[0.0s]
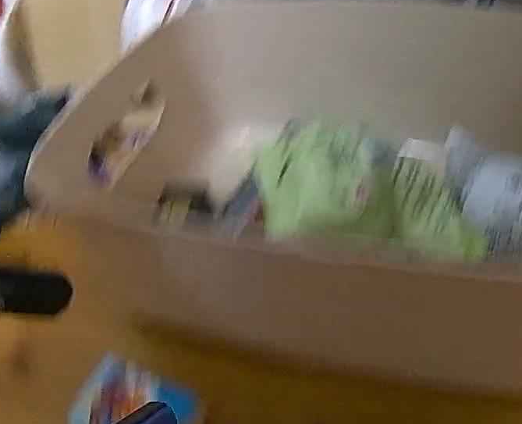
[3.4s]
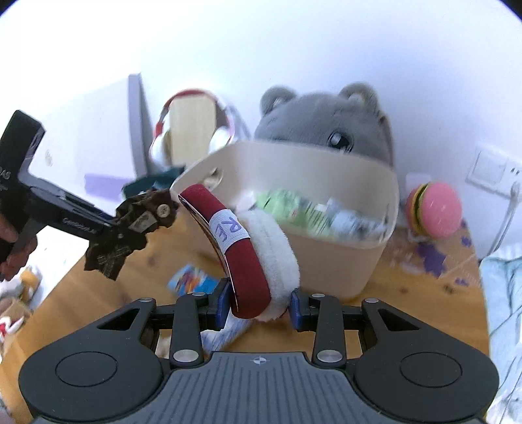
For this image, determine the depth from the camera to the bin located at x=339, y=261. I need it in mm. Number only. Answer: 241
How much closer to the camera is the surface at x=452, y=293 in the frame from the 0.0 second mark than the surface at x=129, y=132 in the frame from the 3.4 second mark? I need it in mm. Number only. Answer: 344
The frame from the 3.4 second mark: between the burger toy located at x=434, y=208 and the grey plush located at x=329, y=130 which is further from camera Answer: grey plush
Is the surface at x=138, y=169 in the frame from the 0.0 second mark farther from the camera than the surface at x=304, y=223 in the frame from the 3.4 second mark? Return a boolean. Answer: true
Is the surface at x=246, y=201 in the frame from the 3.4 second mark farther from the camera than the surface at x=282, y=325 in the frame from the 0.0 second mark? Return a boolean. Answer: true
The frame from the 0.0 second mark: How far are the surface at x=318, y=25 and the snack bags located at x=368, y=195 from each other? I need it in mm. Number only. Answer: 170
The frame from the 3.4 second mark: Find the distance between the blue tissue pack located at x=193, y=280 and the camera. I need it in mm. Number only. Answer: 318
